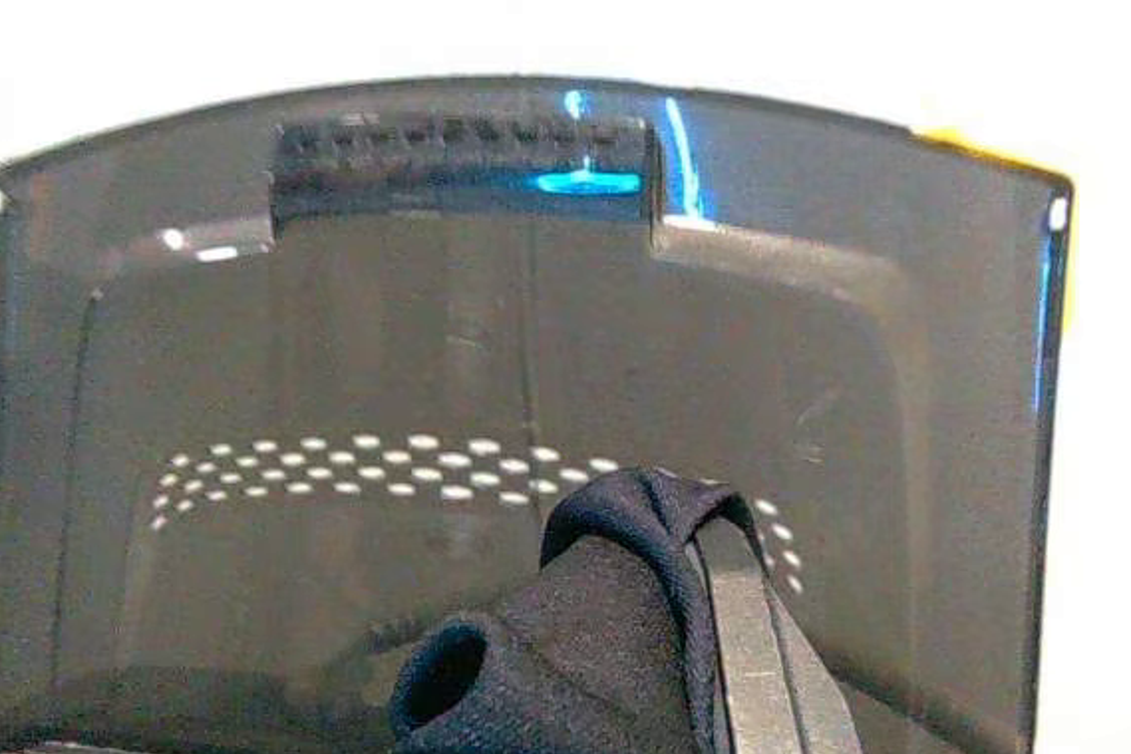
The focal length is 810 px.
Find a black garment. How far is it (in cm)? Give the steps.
Position in the image: (577, 687)
Endpoints: (396, 688), (714, 688)
Size in the image = 714 - 396 = 318 px
Actual size ~ 2.9 cm
Depth = focal length * actual size / size in the image = 810 * 2.9 / 318 = 7.4 cm
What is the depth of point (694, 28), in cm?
45.7
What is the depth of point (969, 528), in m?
0.29
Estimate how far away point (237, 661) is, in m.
0.35
